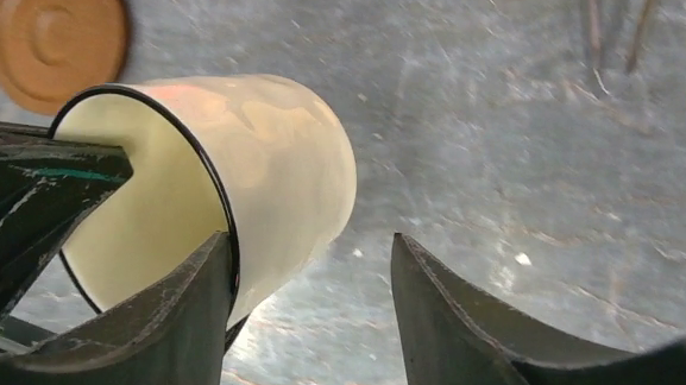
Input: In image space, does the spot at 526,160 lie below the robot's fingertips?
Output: no
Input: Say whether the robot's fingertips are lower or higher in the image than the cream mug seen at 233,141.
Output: lower
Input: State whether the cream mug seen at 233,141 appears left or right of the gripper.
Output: left
